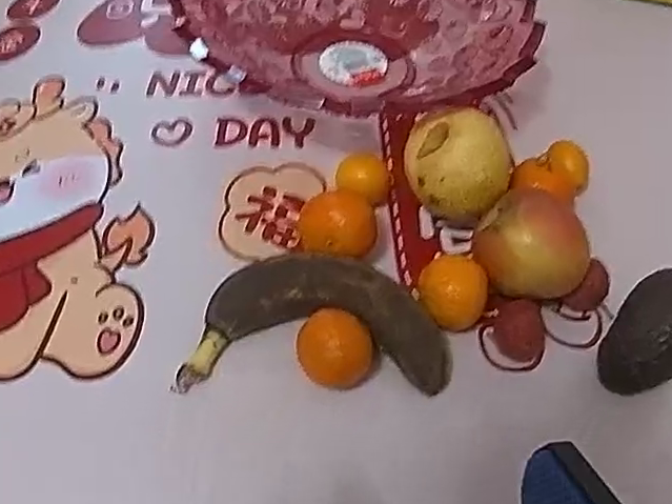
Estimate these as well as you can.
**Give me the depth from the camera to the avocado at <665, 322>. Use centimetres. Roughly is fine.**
29

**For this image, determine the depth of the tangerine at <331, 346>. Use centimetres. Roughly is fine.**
32

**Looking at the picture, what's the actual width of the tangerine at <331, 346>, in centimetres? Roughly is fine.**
4

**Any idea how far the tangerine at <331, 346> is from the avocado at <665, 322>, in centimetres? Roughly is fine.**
18

